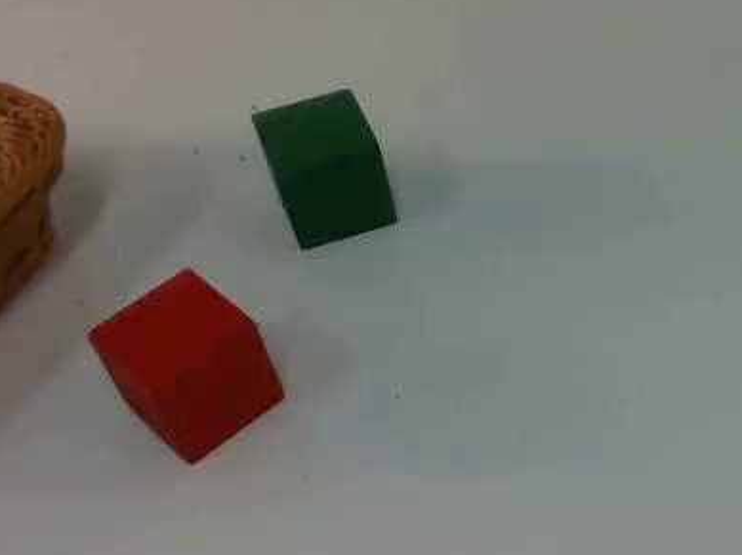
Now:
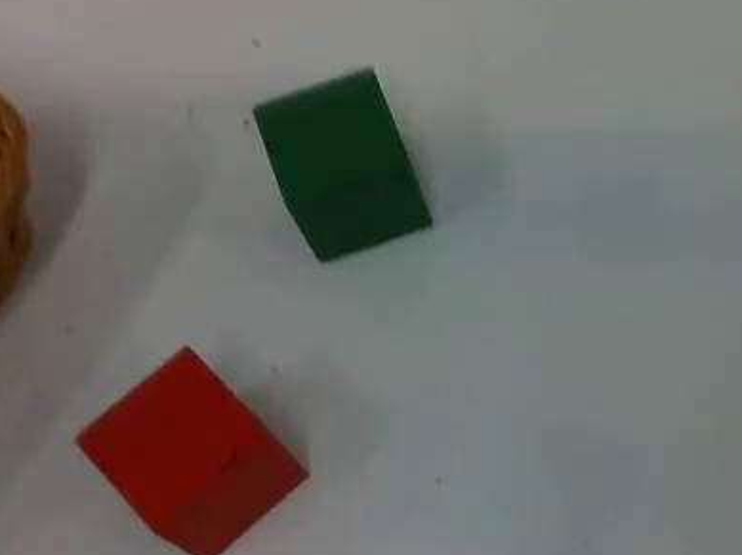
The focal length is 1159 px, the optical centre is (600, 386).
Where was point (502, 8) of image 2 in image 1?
[460, 84]
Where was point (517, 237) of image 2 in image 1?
[471, 229]
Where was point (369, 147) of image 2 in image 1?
[348, 139]
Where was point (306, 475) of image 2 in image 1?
[283, 396]
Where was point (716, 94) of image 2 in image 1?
[634, 133]
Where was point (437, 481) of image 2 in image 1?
[399, 399]
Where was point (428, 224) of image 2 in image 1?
[395, 221]
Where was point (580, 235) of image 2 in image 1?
[524, 226]
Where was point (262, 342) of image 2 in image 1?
[249, 307]
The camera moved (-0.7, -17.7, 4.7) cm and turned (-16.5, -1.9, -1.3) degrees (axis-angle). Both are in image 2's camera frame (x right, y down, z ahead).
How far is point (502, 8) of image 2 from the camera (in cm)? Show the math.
In image 1: (460, 84)
Lens distortion: small
With the camera's turn undone = (460, 84) rotated by (16.5, 1.9, 1.3) degrees = (495, -315)
Parallax in y = -315 - 8 = -323 px
Pixels from centre = -315 - 386 = -701 px
Depth = (focal length * move down - pixels from centre * move ahead) / parallax = (1159 * (-17.7) - (-701) * 4.7) / (-323) = (-20514.3 - (-3294.7)) / (-323) = -17219.6 / (-323) = 53.3 cm
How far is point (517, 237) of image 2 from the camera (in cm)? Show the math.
In image 1: (471, 229)
Lens distortion: small
With the camera's turn undone = (471, 229) rotated by (16.5, 1.9, 1.3) degrees = (508, -137)
Parallax in y = -137 - 237 = -374 px
Pixels from centre = -137 - 386 = -523 px
Depth = (focal length * move down - pixels from centre * move ahead) / parallax = (1159 * (-17.7) - (-523) * 4.7) / (-374) = (-20514.3 - (-2458.1)) / (-374) = -18056.2 / (-374) = 48.3 cm
